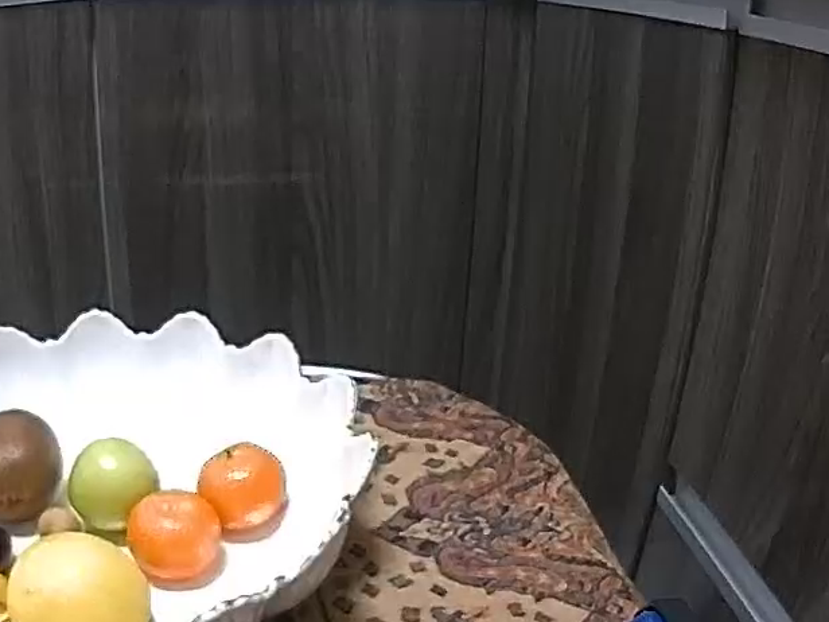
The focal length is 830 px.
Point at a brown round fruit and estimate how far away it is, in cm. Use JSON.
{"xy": [12, 454], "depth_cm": 40.5}
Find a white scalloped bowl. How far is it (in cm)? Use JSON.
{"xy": [183, 392], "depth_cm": 49.7}
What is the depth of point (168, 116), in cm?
80.1
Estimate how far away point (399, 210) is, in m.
0.871
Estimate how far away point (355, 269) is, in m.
0.898
